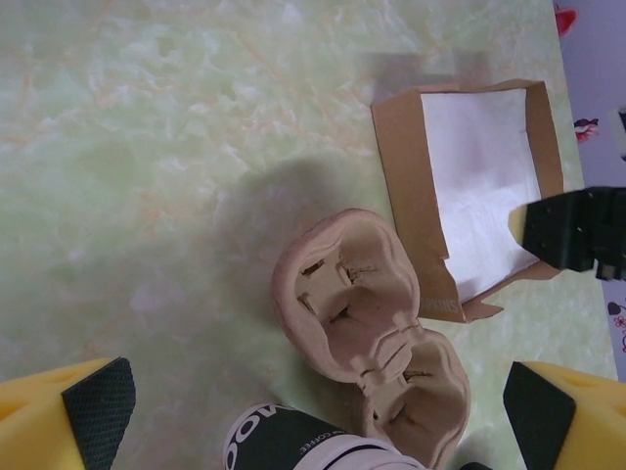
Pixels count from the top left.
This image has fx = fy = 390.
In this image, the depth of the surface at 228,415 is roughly 26.9 cm.
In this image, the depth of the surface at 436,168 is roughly 36.6 cm.
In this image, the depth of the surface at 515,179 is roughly 43.4 cm.
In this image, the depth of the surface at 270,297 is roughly 29.1 cm.
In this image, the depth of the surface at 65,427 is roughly 7.0 cm.
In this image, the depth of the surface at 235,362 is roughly 27.4 cm.
